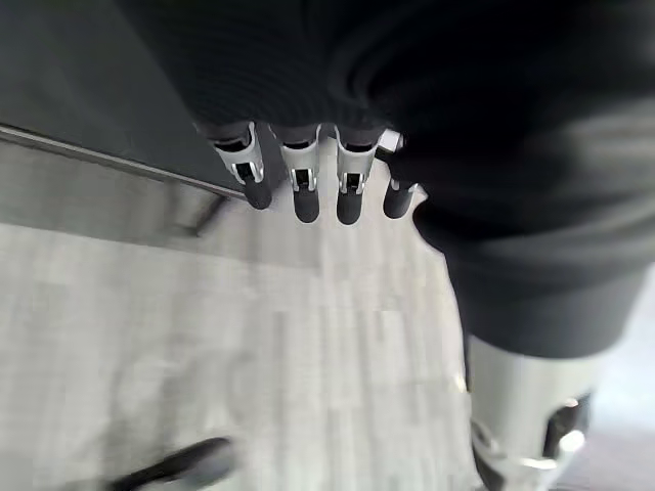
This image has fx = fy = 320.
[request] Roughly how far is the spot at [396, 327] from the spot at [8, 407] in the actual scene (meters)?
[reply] Around 0.886 m.
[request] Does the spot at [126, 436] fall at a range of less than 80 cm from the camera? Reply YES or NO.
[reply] YES
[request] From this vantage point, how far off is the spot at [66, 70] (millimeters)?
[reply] That's 284 mm.
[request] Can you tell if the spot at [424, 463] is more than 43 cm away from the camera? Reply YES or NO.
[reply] YES
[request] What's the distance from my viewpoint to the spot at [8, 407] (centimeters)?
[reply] It's about 45.2 cm away.
